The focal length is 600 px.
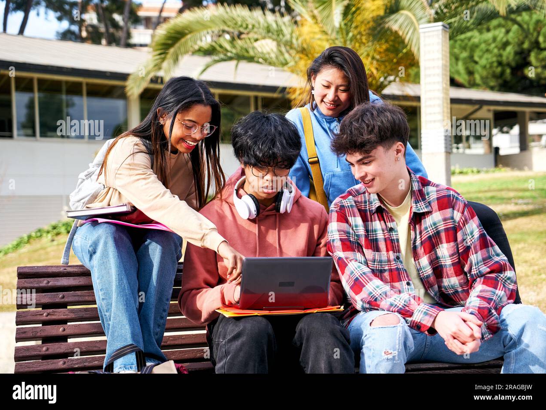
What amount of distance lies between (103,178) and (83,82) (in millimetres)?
14136

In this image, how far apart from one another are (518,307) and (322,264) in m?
0.99

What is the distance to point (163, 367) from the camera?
8.58ft

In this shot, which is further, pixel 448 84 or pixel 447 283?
pixel 448 84

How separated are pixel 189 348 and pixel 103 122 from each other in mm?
13777

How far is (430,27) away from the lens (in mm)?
8565

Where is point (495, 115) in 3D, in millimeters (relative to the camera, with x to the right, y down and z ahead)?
(10573, -4239, 28465)

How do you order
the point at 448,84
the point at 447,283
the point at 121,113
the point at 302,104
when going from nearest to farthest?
the point at 447,283
the point at 302,104
the point at 448,84
the point at 121,113

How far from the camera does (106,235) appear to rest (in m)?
3.01

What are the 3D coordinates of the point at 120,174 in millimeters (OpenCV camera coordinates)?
(-805, -163, 3159)

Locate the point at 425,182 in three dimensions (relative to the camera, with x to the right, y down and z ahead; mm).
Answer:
(804, -120, 3159)

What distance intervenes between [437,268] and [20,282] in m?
2.25

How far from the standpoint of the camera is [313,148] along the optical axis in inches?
147

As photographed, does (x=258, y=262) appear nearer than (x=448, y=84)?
Yes

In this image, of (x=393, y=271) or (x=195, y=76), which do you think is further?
(x=195, y=76)

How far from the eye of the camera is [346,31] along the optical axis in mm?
9673

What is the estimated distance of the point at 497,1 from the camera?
8.30 metres

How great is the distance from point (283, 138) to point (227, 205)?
469 mm

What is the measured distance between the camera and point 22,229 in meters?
15.3

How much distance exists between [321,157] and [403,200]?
80 centimetres

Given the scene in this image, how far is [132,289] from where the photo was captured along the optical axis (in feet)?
9.73

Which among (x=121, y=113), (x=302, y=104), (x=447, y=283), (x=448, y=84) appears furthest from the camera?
(x=121, y=113)

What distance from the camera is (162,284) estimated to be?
3078 mm
